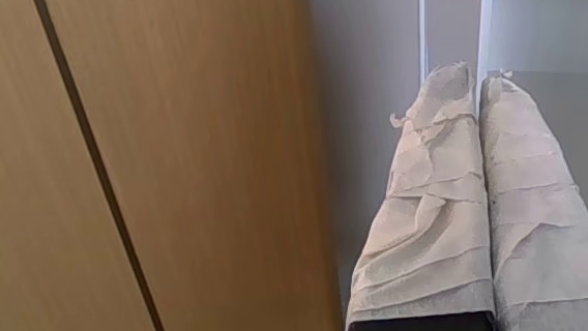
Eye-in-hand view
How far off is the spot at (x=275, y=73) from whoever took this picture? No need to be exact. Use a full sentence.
In camera coordinates, the spot at (x=275, y=73) has a depth of 410 mm.
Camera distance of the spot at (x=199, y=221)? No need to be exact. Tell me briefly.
The spot at (x=199, y=221) sits 502 mm from the camera.
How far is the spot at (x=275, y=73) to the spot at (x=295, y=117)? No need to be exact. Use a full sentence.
The estimated distance from the spot at (x=295, y=117) to the spot at (x=275, y=73) is 34 mm.
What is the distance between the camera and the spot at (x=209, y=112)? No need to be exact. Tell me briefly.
The spot at (x=209, y=112) is at a depth of 435 mm.
